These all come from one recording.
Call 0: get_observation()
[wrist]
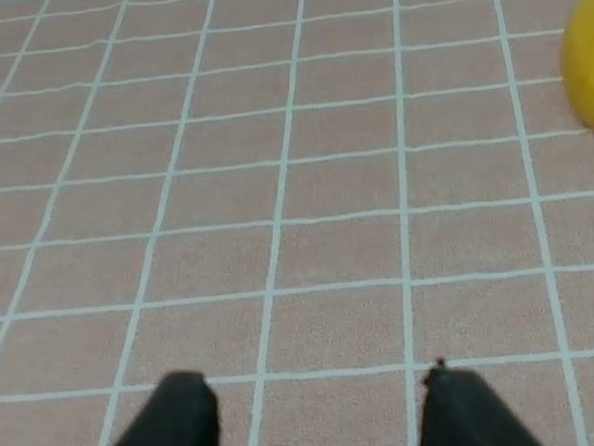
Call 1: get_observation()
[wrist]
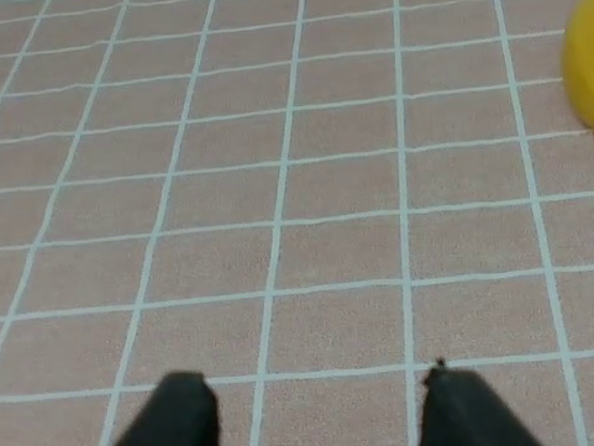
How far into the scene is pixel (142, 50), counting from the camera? Pixel (142, 50) is at a depth of 51.3 cm.
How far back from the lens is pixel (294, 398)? Pixel (294, 398) is at a depth of 32.8 cm.
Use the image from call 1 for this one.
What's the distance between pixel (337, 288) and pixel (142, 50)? The Euclidean distance from pixel (337, 288) to pixel (142, 50) measures 19.9 cm.
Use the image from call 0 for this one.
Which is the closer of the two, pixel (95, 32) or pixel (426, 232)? Comparing how far pixel (95, 32) and pixel (426, 232) are from the camera, the nearer is pixel (426, 232).
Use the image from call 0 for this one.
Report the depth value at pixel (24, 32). Measured from the camera, pixel (24, 32) is 54.3 cm away.
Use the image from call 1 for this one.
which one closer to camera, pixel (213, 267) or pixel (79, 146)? Comparing pixel (213, 267) with pixel (79, 146), the nearer to the camera is pixel (213, 267).
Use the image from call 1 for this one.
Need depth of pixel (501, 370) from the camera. The image puts pixel (501, 370) at a depth of 32.4 cm.
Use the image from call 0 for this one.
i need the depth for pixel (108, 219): From the lens, pixel (108, 219) is about 41.3 cm away.
